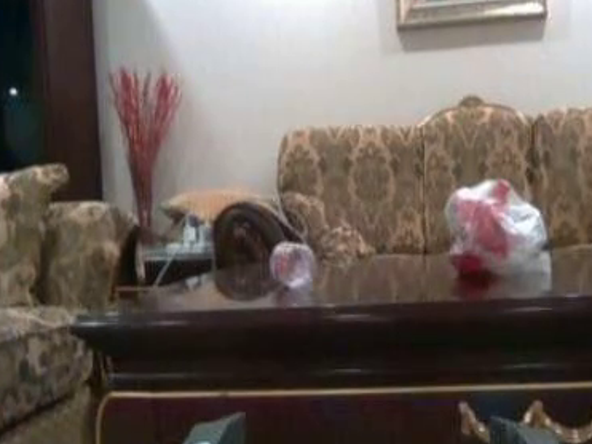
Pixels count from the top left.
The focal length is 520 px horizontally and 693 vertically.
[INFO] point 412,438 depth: 31.1 inches.
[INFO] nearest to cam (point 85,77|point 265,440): Point 265,440.
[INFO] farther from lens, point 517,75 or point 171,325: Point 517,75.
